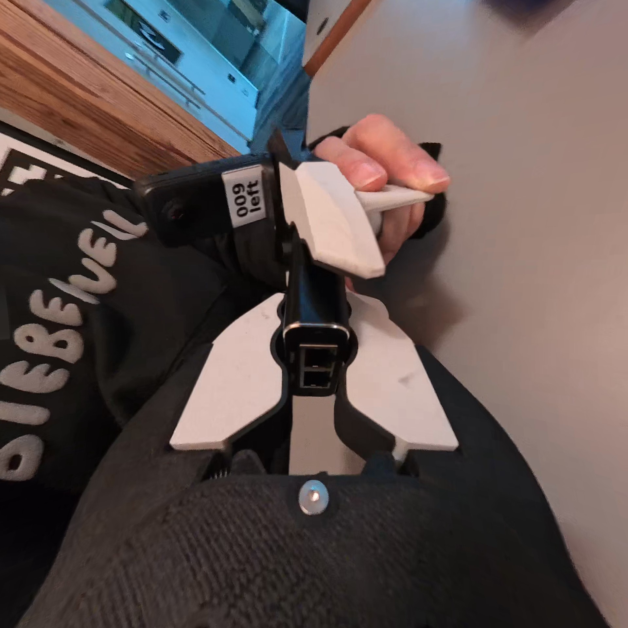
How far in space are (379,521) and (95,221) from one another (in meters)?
0.426

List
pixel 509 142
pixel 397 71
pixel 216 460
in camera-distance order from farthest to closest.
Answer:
pixel 397 71
pixel 509 142
pixel 216 460

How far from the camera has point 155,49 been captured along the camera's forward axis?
129.94 inches

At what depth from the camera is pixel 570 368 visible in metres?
0.129

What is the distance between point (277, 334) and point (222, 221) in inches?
5.04

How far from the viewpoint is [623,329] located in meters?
0.120

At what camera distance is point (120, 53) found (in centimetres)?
292.3

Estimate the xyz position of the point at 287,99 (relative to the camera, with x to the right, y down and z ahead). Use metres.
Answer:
(-0.343, -2.727, 3.346)

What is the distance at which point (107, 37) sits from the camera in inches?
113.43

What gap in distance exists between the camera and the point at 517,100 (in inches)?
7.71

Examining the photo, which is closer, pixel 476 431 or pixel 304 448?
pixel 476 431

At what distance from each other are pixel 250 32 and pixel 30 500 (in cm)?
595.1

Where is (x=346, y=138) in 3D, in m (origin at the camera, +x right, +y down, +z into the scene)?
(0.018, -0.100, 0.150)

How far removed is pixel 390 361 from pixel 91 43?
968mm

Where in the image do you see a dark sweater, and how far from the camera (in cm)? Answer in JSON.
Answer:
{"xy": [85, 271], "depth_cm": 29.0}

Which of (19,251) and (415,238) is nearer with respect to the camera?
(415,238)

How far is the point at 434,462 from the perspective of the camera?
2.35 inches

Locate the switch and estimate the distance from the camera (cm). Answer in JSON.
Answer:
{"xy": [315, 332], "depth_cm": 8.2}

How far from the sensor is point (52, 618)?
0.130ft
